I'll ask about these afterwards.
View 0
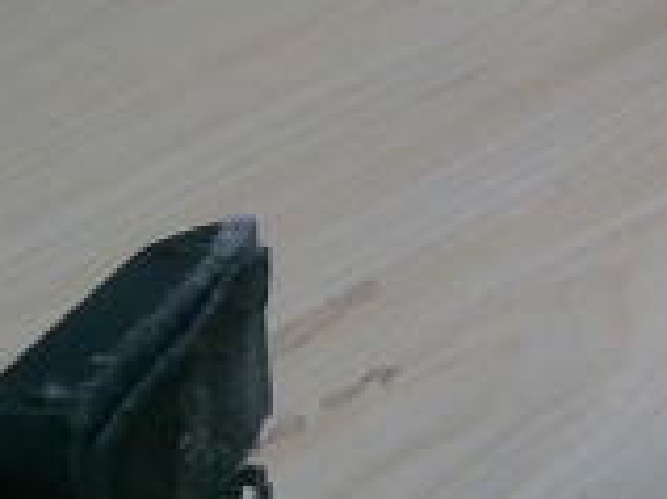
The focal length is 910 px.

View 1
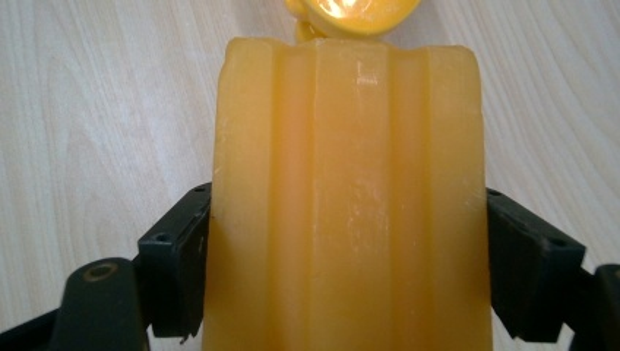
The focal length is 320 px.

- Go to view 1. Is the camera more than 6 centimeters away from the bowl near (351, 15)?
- Yes.
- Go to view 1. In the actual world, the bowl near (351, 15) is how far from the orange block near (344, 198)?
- Approximately 9.1 centimeters.
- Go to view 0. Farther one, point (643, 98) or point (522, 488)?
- Point (643, 98) lies farther out.
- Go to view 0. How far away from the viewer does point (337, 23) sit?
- I'd estimate 32.2 centimeters.
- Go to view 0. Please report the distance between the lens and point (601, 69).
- 26.1 centimeters from the camera.
